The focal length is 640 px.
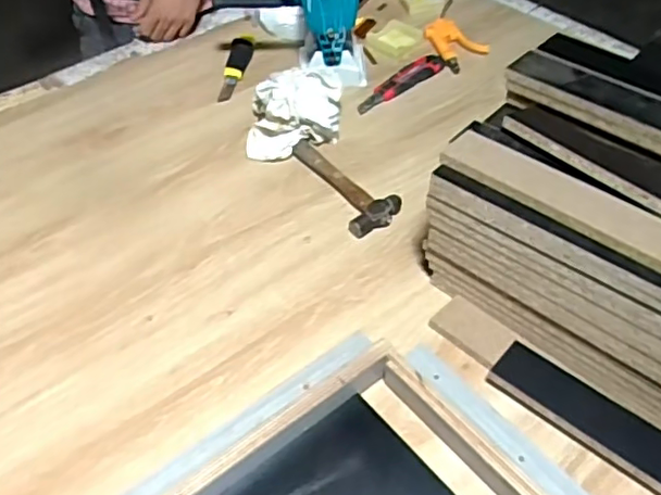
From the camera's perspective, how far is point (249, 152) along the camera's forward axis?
35.55 inches

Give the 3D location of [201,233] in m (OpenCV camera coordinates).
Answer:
(-0.164, -0.017, 0.810)

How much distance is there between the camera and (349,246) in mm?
788

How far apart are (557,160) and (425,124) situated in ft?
1.098

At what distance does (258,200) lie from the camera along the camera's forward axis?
0.853m

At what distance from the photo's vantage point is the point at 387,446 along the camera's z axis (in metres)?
0.594

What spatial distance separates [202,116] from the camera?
3.212 feet

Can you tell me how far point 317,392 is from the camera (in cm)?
60.0

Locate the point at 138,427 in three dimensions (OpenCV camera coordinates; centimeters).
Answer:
(-18.9, 17.7, 62.8)

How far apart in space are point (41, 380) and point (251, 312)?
0.230 meters

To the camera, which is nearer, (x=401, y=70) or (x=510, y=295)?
(x=510, y=295)

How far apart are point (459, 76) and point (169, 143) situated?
48.0cm

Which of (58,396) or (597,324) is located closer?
(597,324)

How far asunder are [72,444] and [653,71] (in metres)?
0.718

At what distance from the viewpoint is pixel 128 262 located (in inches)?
30.40

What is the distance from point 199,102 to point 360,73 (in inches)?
10.19

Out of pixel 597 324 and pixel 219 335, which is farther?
pixel 219 335

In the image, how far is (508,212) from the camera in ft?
1.934

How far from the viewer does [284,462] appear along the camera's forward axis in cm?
58.8

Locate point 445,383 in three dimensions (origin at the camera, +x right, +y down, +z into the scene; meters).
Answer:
(0.114, 0.136, 0.633)

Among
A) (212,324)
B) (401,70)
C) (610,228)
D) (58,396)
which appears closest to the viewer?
(610,228)

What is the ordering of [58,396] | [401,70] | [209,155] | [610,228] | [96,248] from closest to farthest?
[610,228] < [58,396] < [96,248] < [209,155] < [401,70]

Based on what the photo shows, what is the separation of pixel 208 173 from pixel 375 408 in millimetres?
431
